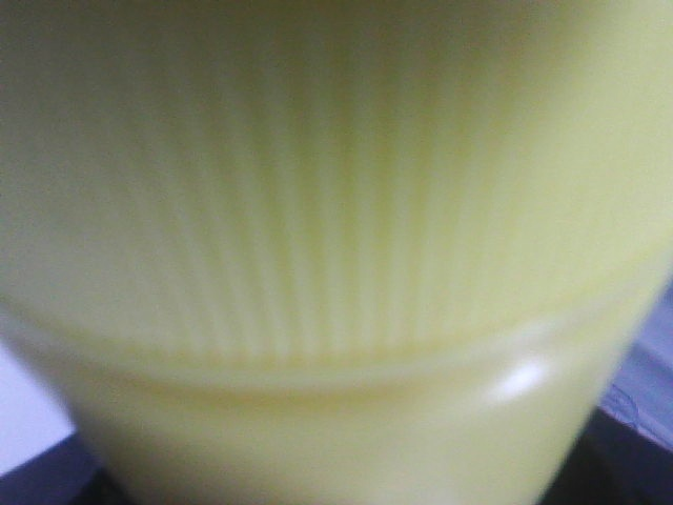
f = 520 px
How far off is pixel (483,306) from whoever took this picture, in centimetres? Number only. 11.9
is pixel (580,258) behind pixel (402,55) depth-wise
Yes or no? yes
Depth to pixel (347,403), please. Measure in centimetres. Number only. 10.1
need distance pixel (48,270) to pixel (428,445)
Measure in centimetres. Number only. 6.7
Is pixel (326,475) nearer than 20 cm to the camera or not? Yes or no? yes
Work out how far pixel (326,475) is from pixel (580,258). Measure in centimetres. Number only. 9.0
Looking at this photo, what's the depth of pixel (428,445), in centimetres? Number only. 9.1
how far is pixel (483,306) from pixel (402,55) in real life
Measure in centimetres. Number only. 6.1
